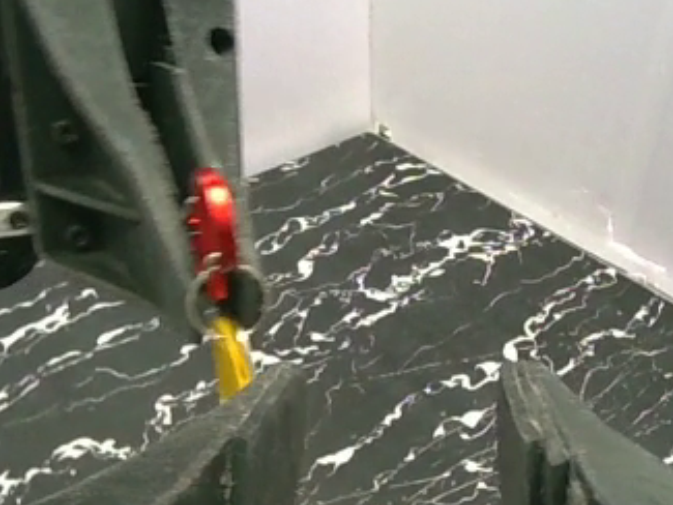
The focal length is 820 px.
How far must I translate sideways so my jaws align with the small yellow key located at (232, 363)?
Left: 1.5 inches
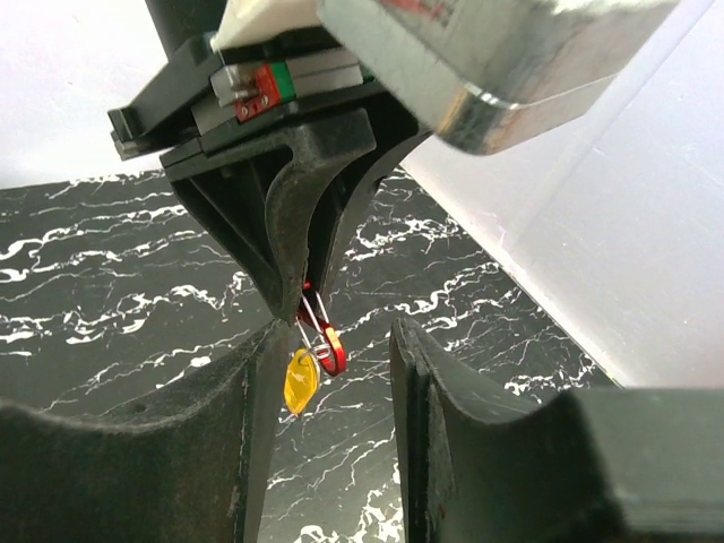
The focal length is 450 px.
How far must I translate sideways so my jaws align with the yellow key located at (302, 370)?
Left: 0.8 inches
